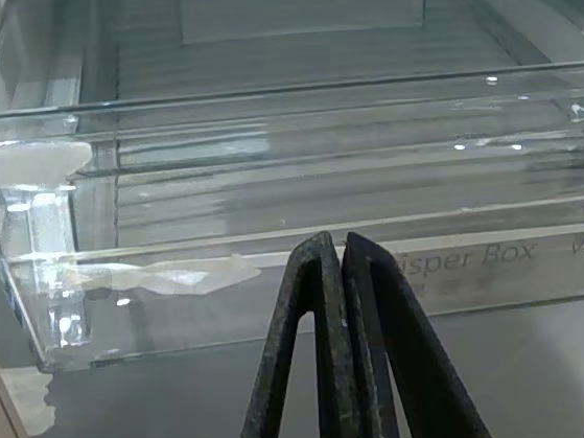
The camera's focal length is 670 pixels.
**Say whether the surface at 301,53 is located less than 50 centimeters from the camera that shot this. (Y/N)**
N

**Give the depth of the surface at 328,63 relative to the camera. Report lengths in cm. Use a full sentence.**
In camera coordinates, the surface at 328,63 has a depth of 62.8 centimeters.

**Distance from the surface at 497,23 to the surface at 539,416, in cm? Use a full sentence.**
The distance separating the surface at 539,416 and the surface at 497,23 is roughly 41.6 centimeters.

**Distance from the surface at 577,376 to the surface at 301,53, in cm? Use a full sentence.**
Measured point to point, the surface at 301,53 and the surface at 577,376 are 43.4 centimeters apart.

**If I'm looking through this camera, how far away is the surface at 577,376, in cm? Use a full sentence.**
The distance between the lens and the surface at 577,376 is 69.6 centimeters.

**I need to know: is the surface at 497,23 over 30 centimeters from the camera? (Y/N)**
Y

